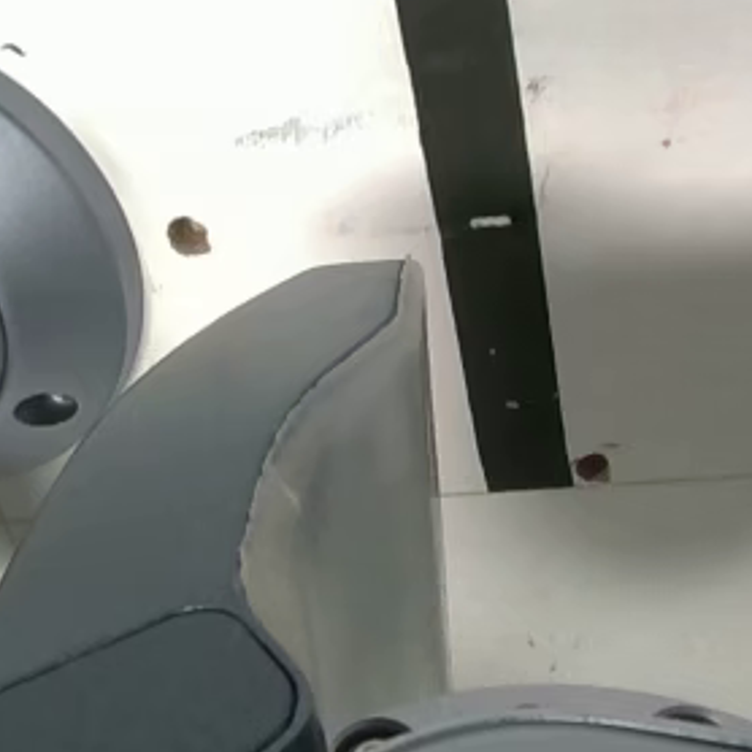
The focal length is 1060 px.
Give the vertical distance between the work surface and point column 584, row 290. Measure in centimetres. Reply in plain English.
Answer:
Point column 584, row 290 is 0.0 cm above the work surface.
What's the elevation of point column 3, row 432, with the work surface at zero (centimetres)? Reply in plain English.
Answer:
Point column 3, row 432 is 1.9 cm above the work surface.
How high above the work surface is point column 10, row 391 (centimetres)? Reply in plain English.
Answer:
Relative to the work surface, the height of point column 10, row 391 is 2.0 cm.
